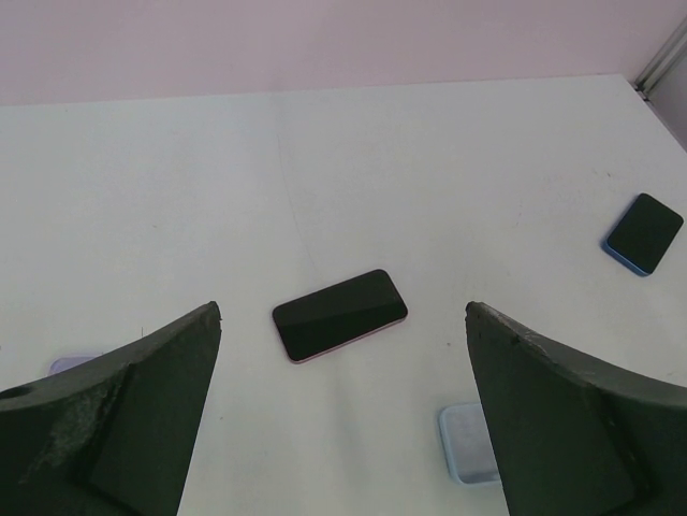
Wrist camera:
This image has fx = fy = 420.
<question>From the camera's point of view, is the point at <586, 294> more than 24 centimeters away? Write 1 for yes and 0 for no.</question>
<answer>1</answer>
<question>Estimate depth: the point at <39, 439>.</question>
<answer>It's 6.2 centimeters away.</answer>
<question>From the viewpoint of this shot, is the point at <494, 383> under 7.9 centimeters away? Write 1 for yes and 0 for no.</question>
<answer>0</answer>
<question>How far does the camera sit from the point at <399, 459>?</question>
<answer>41.3 centimeters, roughly.</answer>
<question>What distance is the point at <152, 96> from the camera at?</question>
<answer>Close to 62.5 centimeters.</answer>
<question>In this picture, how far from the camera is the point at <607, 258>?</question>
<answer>Approximately 56.6 centimeters.</answer>
